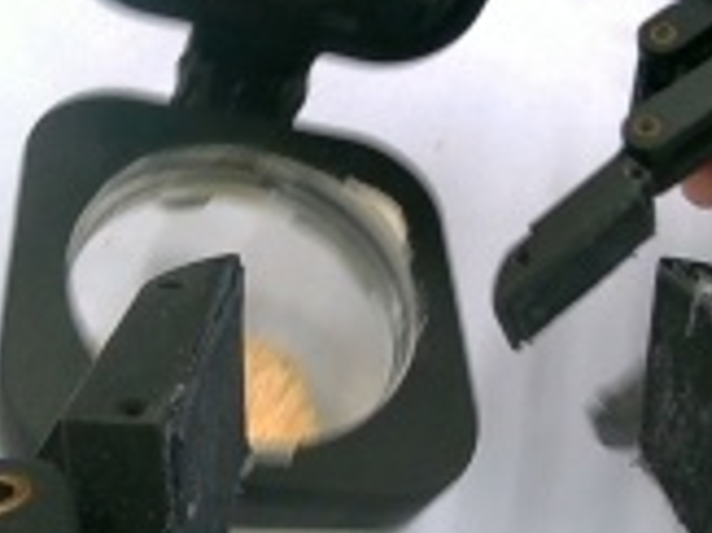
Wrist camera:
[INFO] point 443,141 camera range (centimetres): 31.4
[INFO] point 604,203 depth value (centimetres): 19.0
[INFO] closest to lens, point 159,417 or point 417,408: point 159,417
